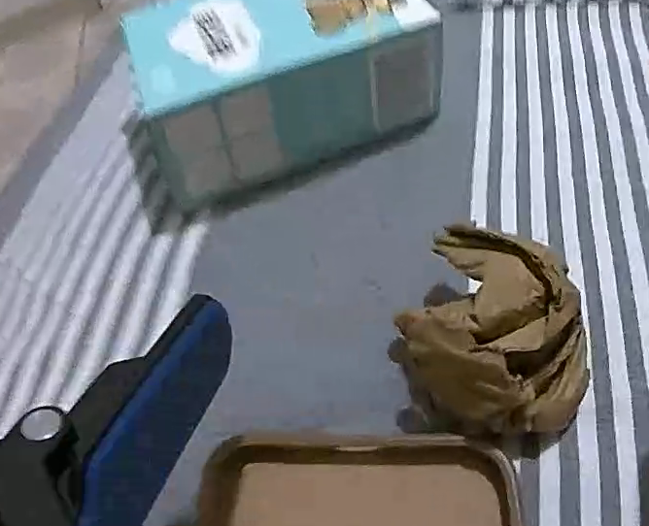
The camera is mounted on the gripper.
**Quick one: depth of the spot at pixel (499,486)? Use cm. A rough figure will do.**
13

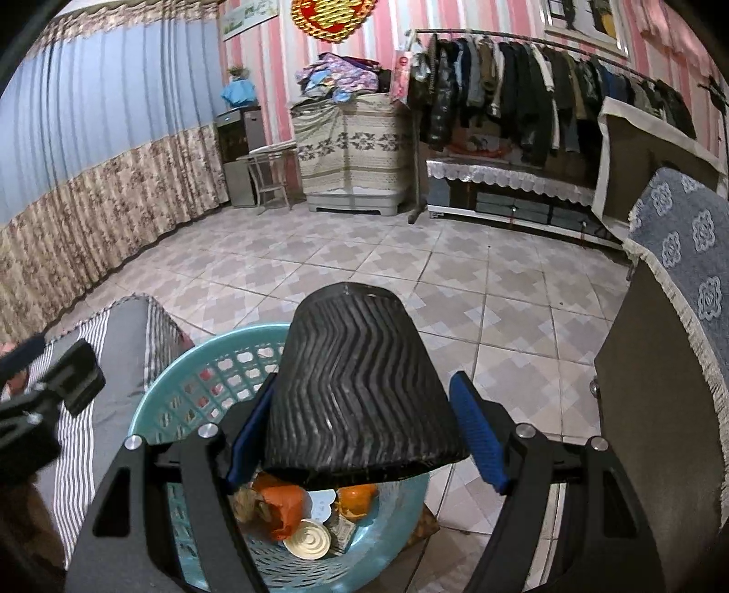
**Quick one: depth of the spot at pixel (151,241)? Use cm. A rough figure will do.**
205

